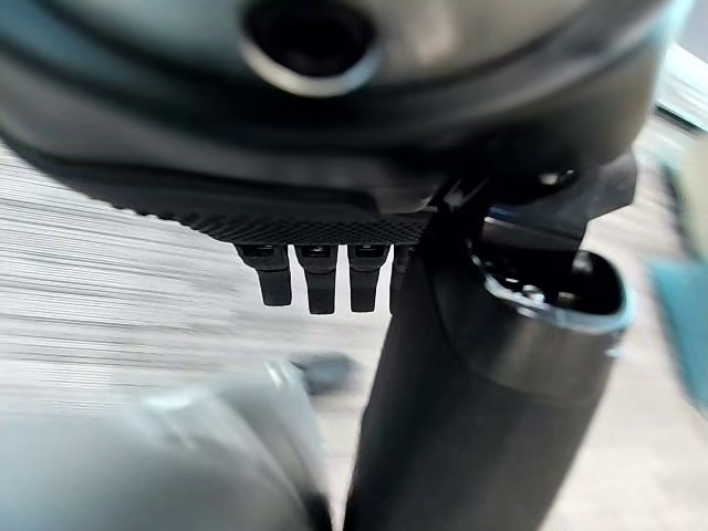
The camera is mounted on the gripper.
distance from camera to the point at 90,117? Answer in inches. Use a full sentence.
The z-distance from the camera to the point at 90,117 is 2.0 inches.
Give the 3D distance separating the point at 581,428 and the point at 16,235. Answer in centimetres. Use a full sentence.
The point at 581,428 and the point at 16,235 are 73.2 centimetres apart.
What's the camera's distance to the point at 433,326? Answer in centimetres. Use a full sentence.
The z-distance from the camera to the point at 433,326 is 6.1 centimetres.
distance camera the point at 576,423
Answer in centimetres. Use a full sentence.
In camera coordinates, the point at 576,423 has a depth of 6.4 centimetres.
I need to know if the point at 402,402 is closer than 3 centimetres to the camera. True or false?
false
